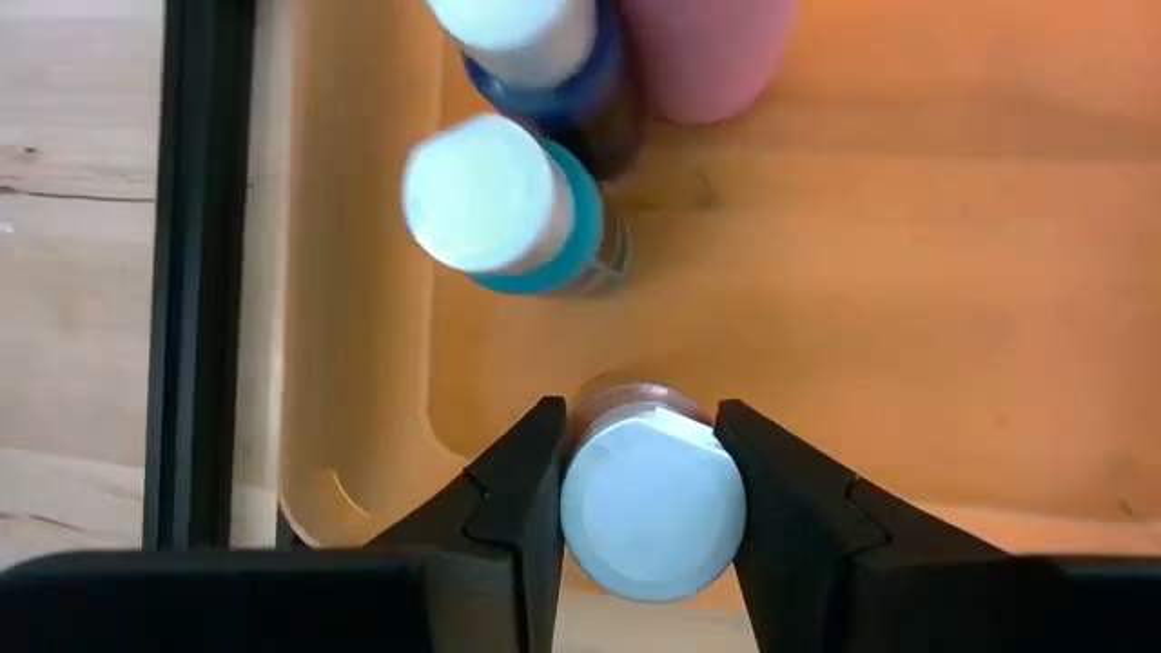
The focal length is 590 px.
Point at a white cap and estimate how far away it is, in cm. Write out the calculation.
Position in the image: (485, 182)
Opposite edges: (413, 233), (557, 168)
Size in pixels = sqrt((557 - 413)^2 + (233 - 168)^2) = 158 px
Real size: about 2.7 cm
Distance = focal length * real size / size in pixels = 590 * 2.7 / 158 = 10.1 cm
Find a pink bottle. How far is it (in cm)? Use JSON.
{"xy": [708, 42], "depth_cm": 13.1}
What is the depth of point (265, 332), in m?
0.221
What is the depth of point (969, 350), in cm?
17.6
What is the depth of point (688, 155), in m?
0.189
